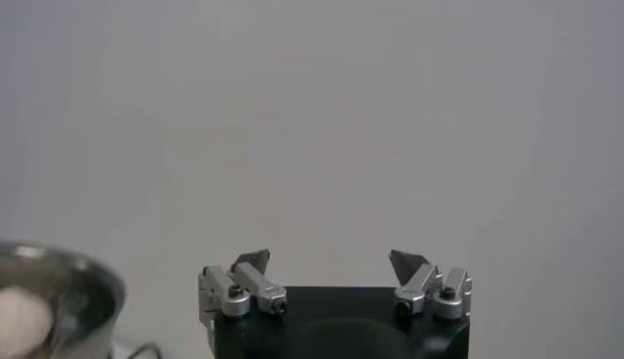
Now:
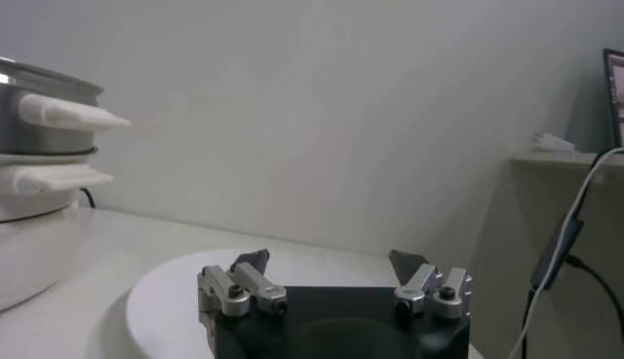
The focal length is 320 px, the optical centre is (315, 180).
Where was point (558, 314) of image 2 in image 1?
out of view
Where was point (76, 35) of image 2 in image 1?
[169, 174]
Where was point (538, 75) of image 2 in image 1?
out of view
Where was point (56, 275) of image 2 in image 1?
out of view
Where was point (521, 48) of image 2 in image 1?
out of view
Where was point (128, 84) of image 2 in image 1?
[208, 226]
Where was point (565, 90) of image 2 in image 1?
out of view
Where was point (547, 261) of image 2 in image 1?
out of view
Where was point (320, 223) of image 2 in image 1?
out of view
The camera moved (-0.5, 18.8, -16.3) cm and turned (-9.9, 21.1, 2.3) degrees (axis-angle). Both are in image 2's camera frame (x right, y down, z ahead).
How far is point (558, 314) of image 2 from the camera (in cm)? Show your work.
In image 1: out of view, so can't triangulate
Depth by eye ≈ 85.8 cm
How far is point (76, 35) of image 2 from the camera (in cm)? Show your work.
In image 1: (169, 174)
Lens distortion: small
Corrected for the turn = (169, 174) rotated by (9.9, -21.1, -2.3) degrees = (-19, 118)
Parallax in x = -19 − 76 = -95 px
Pixels from centre = -19 − 315 = -334 px
Depth = (focal length × move right − pixels from centre × move ahead) / parallax = (320 × (-0.5) − (-334) × (-16.3)) / (-95) = (-160 − 5444.2) / (-95) = -5604.2 / (-95) = 59.0 cm
